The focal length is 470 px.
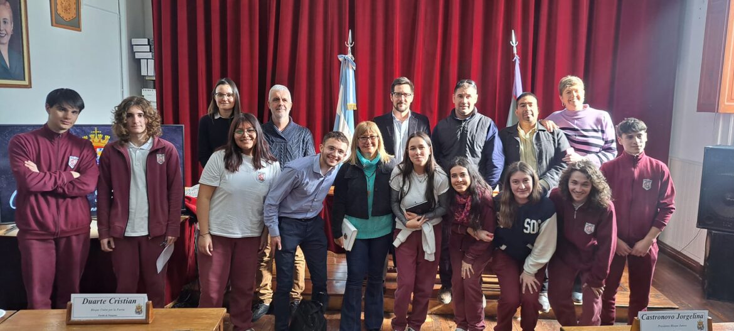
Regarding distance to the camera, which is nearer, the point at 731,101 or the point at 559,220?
the point at 559,220

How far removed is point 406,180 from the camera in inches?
103

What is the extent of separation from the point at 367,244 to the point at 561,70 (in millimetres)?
2618

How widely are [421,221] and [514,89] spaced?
2.02m

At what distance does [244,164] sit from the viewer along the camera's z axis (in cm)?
253

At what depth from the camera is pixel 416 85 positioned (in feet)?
14.0

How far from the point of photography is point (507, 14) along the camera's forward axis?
4.25 metres

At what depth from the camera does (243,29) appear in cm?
428

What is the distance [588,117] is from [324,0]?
2470 millimetres

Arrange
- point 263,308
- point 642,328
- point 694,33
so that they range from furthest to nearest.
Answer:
1. point 694,33
2. point 263,308
3. point 642,328

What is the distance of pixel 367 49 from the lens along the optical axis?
14.1ft

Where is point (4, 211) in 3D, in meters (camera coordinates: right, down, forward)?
(-2.21, 0.28, 2.89)

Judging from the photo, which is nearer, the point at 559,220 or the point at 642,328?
the point at 642,328

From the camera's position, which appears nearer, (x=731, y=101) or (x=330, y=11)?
(x=731, y=101)

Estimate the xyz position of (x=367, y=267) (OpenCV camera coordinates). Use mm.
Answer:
(5, 577, 2695)

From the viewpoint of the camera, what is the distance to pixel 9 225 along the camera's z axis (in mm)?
2898

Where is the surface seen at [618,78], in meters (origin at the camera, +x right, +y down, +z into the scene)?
(2.21, -0.76, 4.17)

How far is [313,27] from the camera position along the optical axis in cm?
430

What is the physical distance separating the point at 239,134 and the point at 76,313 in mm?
1081

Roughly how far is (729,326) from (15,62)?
14.4 ft

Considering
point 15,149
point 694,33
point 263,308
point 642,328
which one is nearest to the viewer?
point 642,328

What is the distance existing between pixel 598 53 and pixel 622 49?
0.20m

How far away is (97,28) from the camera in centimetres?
409
